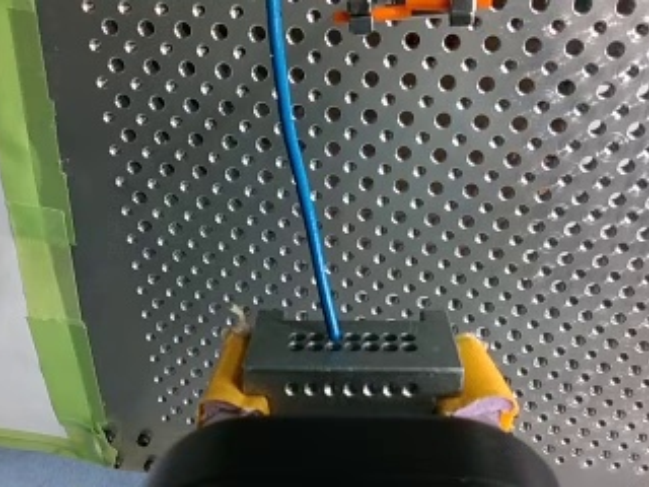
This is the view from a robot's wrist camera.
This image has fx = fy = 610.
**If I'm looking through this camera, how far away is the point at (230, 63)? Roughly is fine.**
33 cm.

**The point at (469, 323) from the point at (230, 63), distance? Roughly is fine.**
22 cm.

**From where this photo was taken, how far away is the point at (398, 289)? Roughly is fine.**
39 cm.

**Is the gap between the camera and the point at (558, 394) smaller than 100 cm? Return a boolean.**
True

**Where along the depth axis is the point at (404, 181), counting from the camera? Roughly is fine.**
35 cm.

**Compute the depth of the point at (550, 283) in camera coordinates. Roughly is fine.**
37 cm.

